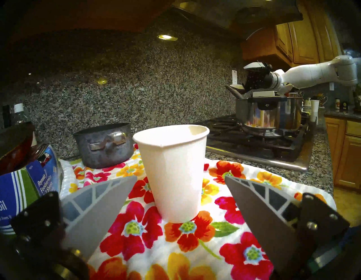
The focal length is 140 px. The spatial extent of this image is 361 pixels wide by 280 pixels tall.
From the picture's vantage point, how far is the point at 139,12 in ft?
1.241

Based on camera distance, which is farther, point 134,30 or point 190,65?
point 190,65

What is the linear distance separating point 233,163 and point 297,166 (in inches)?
5.15

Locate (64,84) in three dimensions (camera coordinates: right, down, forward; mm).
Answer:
(-390, -188, 393)

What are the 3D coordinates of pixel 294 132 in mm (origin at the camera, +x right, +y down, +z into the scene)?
(321, -23, 346)

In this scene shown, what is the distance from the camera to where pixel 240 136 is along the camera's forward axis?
425 millimetres

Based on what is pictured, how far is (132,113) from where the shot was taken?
1.861 feet

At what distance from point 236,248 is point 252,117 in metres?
0.328

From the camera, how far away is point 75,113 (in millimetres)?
434

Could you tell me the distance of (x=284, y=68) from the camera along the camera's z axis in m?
1.250

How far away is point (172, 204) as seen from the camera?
0.149 meters

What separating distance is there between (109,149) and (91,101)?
0.854 feet

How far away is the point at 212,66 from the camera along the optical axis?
83.8 cm

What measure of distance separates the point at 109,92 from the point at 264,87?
1.997 ft

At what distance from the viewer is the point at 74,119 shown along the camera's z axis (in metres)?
0.435

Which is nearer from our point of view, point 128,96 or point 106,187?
point 106,187

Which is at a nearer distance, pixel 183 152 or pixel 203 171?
pixel 183 152
